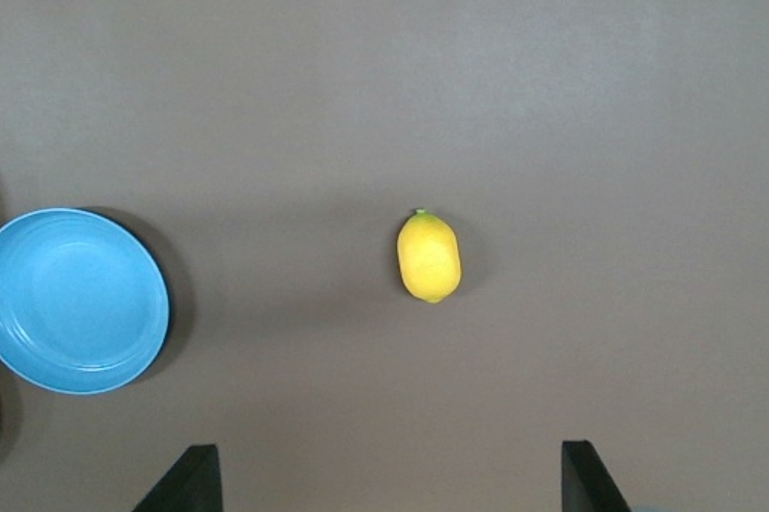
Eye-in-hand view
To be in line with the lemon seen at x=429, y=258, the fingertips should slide 0.5 inches to the right.
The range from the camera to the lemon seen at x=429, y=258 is 21.7 inches.
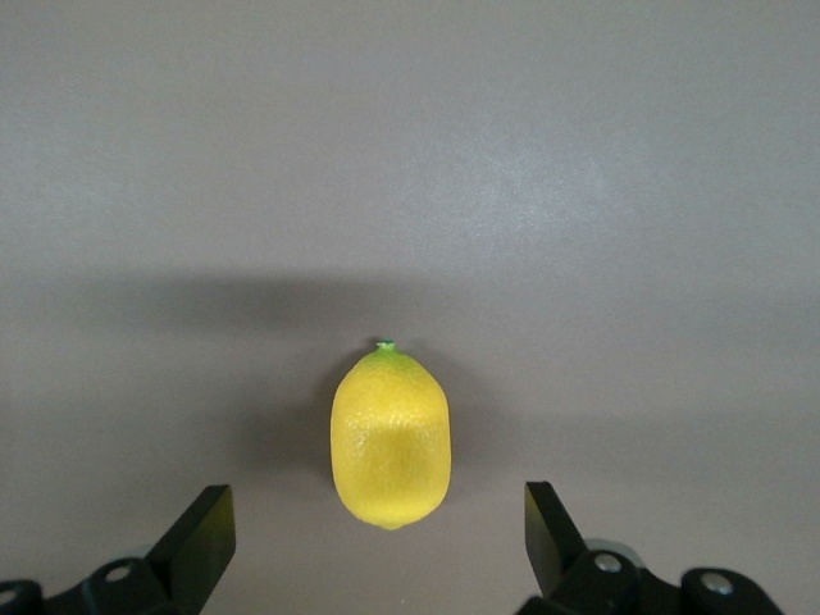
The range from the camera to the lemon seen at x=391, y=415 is 8.7 inches.
